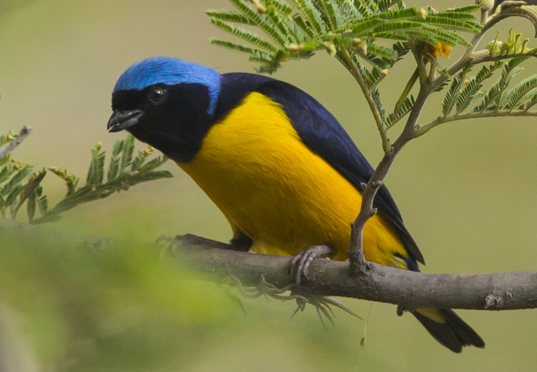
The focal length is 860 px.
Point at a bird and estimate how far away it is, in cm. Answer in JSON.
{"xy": [270, 168], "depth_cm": 19.0}
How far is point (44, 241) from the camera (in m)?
0.094
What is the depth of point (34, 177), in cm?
14.2
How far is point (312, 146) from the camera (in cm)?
19.7
